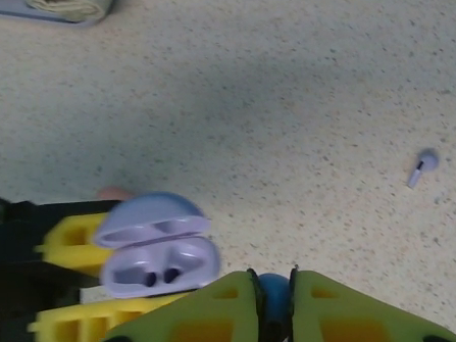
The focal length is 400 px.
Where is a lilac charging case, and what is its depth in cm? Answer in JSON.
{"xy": [160, 258], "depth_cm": 16.6}
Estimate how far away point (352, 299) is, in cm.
7.4
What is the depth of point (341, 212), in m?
0.34
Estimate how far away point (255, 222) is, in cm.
35.1
